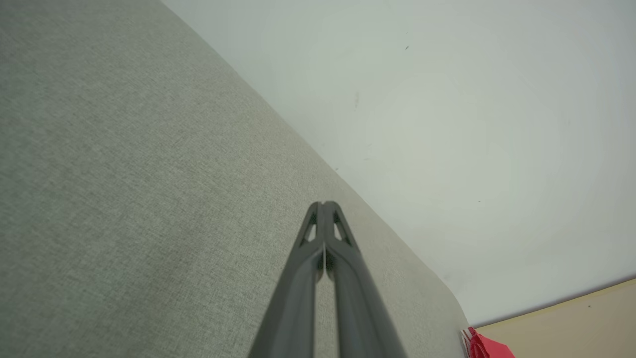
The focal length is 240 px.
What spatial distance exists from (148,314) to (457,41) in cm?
60.0

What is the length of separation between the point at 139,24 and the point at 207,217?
0.217 metres

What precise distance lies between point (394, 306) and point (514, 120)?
512 mm

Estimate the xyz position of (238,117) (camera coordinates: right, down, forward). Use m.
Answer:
(-0.087, -0.059, 0.264)

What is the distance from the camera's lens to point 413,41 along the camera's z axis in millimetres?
480

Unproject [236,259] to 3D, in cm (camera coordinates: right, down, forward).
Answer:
(-5.6, 6.0, 16.6)

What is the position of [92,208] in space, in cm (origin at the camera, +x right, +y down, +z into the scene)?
(-11.9, 1.9, 12.3)

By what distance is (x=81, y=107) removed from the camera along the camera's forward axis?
0.479 ft

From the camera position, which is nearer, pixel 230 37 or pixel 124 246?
pixel 124 246

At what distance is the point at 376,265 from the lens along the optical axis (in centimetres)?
29.6

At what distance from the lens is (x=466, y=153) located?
0.593 m

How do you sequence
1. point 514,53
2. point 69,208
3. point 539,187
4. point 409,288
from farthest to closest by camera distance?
point 539,187 > point 514,53 > point 409,288 > point 69,208

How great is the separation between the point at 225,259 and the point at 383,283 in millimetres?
203

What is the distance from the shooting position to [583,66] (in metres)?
0.455

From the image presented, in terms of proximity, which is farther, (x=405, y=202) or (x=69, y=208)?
(x=405, y=202)

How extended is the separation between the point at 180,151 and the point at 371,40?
44.9 centimetres

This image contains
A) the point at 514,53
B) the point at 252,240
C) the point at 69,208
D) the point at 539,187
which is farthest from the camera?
the point at 539,187

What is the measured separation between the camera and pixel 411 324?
0.282 metres

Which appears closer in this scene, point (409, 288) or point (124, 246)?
point (124, 246)

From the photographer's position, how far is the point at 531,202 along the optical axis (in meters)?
0.643

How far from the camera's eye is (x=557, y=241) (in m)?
0.704

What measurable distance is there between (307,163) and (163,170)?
0.180 m

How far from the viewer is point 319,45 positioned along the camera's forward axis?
0.504 metres
